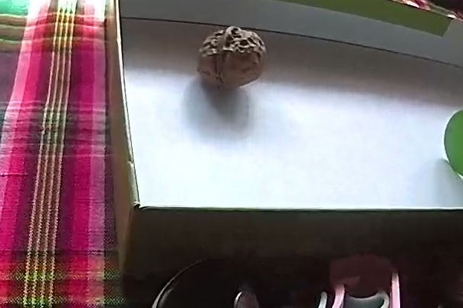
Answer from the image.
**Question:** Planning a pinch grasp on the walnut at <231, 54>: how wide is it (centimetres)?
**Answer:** 2.7 cm

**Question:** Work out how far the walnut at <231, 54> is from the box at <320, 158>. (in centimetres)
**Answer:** 5.5 cm

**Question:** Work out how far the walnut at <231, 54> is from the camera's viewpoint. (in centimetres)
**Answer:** 18.3 cm

